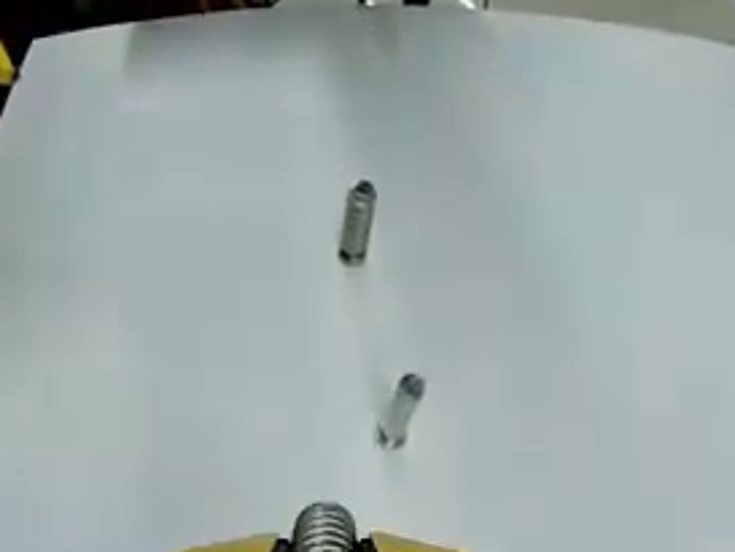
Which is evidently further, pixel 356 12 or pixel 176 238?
pixel 356 12

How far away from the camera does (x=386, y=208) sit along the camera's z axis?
1.205ft

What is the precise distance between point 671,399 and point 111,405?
32.0 centimetres

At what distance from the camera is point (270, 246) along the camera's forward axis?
0.339 meters

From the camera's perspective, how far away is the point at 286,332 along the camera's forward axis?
30.4 centimetres

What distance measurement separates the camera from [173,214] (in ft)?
1.132

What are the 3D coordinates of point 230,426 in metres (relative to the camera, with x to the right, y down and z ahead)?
(-0.067, 0.074, 0.269)

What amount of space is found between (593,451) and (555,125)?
0.278 metres

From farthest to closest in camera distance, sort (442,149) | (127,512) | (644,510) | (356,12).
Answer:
(356,12) > (442,149) > (644,510) > (127,512)

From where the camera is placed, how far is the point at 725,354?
333mm

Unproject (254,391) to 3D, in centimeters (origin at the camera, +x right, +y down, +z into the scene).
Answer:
(-5.7, 5.9, 28.1)

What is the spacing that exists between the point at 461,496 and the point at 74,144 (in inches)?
13.90

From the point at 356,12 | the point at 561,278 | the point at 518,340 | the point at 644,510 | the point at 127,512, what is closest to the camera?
the point at 127,512

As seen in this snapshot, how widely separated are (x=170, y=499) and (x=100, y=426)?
5.4cm

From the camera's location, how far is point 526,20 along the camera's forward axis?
56.7 cm

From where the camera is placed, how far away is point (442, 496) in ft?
0.856

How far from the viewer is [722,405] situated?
0.309m

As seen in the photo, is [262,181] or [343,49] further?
[343,49]

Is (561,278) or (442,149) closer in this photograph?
(561,278)

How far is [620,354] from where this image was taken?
32.3cm

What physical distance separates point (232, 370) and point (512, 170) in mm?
249

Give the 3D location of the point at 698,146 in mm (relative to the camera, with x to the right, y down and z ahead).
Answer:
(321, -125, 474)

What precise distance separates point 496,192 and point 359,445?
208 millimetres
